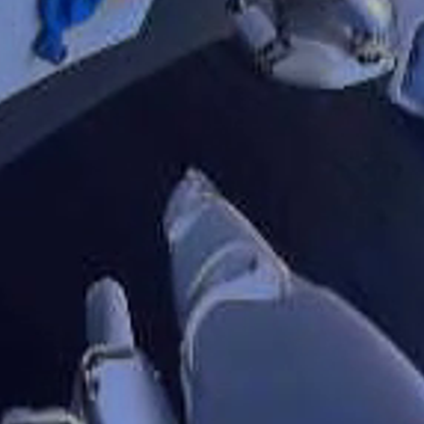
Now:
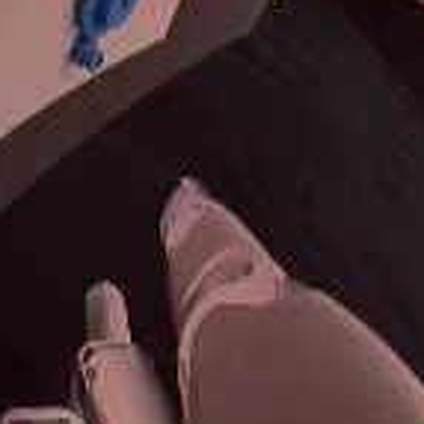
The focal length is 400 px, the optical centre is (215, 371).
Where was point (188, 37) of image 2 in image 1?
[162, 34]
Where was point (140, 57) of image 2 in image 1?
[111, 52]
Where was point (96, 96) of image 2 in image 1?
[62, 89]
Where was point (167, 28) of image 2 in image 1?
[140, 24]
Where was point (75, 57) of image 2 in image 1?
[38, 50]
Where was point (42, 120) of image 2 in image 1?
[4, 111]
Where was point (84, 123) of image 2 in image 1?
[50, 116]
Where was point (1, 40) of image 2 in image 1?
out of view
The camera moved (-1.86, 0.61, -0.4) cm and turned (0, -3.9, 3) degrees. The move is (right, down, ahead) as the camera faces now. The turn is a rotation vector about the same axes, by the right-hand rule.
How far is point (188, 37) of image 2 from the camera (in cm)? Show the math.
Match in image 1: (162, 34)
Lens distortion: too large to triangulate
Depth by eye ≈ 45.2 cm
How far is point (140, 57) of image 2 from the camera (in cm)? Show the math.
Match in image 1: (111, 52)
Lens distortion: too large to triangulate
Depth by eye ≈ 38.1 cm
